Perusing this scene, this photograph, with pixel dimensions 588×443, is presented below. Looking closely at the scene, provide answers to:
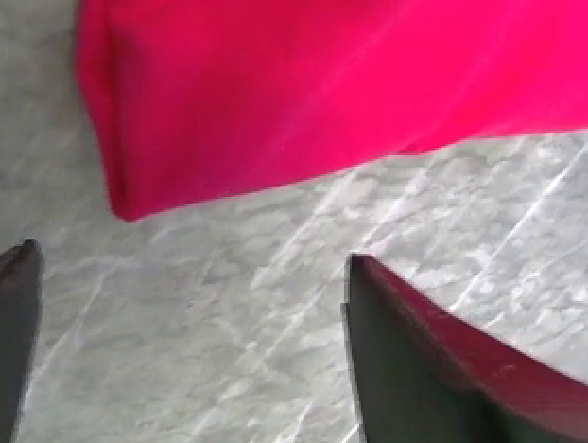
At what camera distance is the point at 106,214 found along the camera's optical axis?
19.0 cm

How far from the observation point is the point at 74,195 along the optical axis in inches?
7.11

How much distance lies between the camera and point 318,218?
0.24 meters

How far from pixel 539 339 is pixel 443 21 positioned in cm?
23.3

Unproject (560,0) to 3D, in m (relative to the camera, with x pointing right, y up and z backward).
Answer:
(0.081, 0.067, -0.230)

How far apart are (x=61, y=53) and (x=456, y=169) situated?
15.8cm

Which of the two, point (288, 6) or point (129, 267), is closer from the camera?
point (288, 6)

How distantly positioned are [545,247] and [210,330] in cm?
17.5

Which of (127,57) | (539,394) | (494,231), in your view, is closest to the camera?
(539,394)

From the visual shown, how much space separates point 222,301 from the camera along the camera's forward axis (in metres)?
0.23

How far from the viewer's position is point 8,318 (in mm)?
125

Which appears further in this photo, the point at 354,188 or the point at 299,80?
the point at 354,188

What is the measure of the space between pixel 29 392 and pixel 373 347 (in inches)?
4.58

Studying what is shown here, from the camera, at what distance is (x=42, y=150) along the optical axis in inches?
6.67

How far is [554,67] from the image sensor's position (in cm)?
24.0

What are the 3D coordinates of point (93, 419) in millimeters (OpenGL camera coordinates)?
(-61, -60, -222)

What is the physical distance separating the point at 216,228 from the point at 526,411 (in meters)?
0.15

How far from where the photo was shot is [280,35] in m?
0.17

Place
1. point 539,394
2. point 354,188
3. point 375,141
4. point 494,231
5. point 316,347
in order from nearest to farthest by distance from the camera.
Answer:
point 539,394
point 375,141
point 354,188
point 316,347
point 494,231

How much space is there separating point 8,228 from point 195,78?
0.06 metres

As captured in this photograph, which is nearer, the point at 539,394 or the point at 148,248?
the point at 539,394

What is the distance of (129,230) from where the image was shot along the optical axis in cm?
19.6

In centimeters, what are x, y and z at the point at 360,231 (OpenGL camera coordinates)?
(2.2, -0.3, -25.6)
